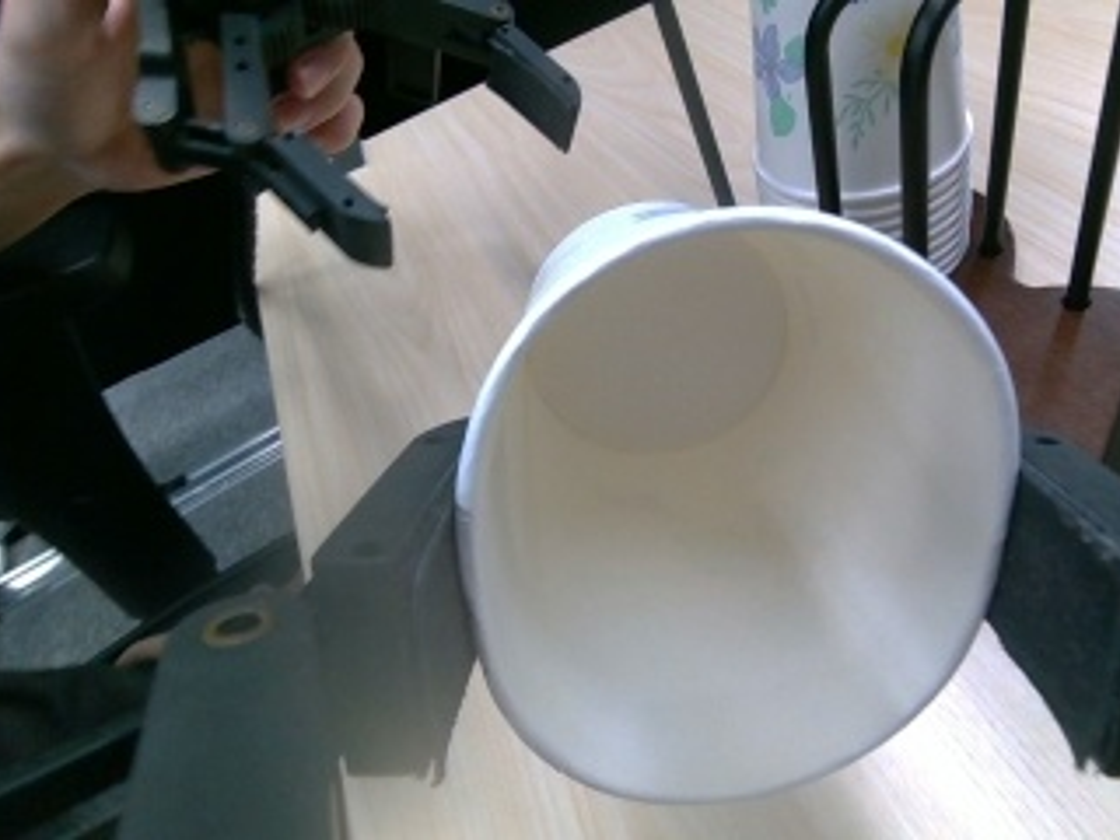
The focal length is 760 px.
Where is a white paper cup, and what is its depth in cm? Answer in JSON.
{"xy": [736, 470], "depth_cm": 14.7}
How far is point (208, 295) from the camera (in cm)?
134.1
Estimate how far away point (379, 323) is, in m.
0.355
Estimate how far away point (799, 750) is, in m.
0.089
